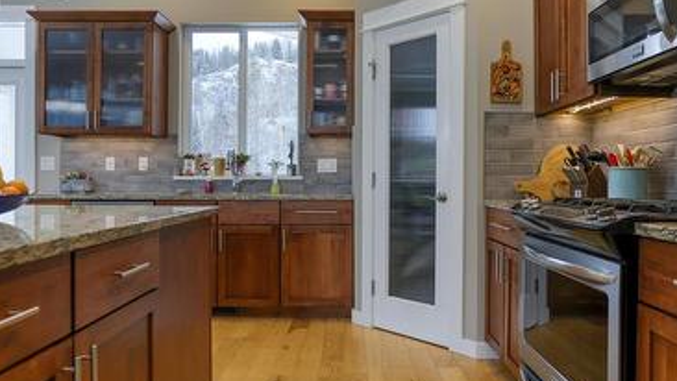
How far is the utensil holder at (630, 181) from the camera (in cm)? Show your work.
Opposite edges: (607, 183), (648, 183)
Actual span ≈ 16.7 cm
Span in pixels = 648 - 607 = 41 px
Focal length ≈ 550 px
Depth = focal length × actual span / span in pixels = 550 × 16.7 / 41 = 224.0 cm
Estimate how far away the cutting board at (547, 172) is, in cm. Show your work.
Opposite edges: (552, 146), (552, 201)
Actual span ≈ 30.0 cm
Span in pixels = 201 - 146 = 55 px
Depth = focal length × actual span / span in pixels = 550 × 30.0 / 55 = 300.0 cm
